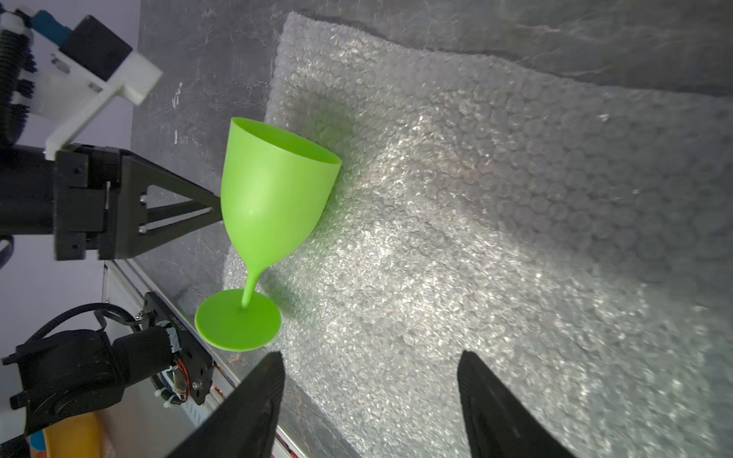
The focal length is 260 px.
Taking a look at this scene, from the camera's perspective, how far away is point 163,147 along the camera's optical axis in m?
0.389

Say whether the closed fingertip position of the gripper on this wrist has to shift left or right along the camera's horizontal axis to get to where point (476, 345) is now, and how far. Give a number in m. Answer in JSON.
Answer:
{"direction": "right", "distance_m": 0.074}

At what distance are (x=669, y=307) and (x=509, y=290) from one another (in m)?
0.072

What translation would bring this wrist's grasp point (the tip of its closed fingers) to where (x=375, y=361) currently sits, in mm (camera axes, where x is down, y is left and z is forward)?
(59, -6, 123)

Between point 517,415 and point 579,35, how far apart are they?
18.1 cm

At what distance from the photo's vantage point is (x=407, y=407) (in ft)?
0.674

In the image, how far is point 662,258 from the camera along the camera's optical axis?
13.1 cm

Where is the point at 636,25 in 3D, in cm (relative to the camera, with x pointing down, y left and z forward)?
(-9.4, -13.8, 13.1)

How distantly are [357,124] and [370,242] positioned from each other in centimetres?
9.4

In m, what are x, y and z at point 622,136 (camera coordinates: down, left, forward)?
(-0.043, -0.135, 0.136)

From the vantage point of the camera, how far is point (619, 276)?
0.457 feet

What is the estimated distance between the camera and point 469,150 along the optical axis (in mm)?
174

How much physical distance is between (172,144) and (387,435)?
1.438 feet

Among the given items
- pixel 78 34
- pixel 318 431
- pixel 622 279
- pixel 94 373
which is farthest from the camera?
pixel 94 373

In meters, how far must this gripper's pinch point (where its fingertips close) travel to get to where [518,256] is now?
0.120

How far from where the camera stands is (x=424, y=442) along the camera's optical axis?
19.9 cm

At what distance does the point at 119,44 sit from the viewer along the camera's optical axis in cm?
16.8

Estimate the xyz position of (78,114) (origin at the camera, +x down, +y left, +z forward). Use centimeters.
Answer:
(-6.4, 18.3, 16.2)

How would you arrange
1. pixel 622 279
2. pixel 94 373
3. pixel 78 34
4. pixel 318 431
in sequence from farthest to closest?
pixel 94 373 > pixel 318 431 > pixel 78 34 > pixel 622 279

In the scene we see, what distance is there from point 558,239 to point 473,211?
0.162ft

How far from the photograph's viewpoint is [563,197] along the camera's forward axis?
0.150 metres

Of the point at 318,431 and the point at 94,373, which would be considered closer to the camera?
the point at 318,431

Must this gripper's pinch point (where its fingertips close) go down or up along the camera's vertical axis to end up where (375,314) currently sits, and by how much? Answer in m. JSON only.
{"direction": "down", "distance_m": 0.021}

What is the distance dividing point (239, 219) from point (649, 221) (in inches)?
9.73

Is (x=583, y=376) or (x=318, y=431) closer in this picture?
(x=583, y=376)

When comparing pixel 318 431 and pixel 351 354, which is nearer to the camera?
pixel 351 354

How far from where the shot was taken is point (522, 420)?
0.214ft
